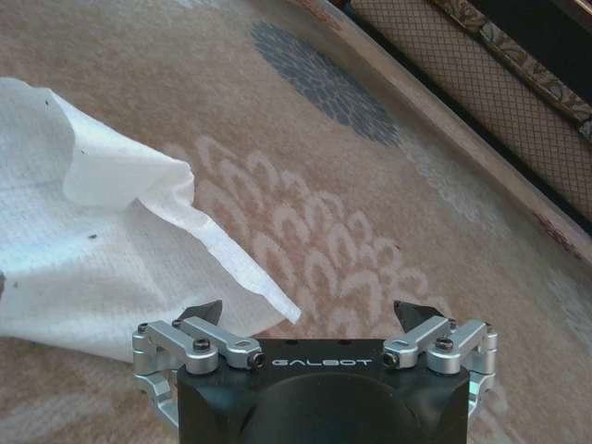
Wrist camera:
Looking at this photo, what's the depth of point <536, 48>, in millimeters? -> 1365 mm
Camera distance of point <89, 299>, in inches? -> 7 in
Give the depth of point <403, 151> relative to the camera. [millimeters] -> 722 mm
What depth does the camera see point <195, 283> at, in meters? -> 0.22 m
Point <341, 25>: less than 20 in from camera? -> No
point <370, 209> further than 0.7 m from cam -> No
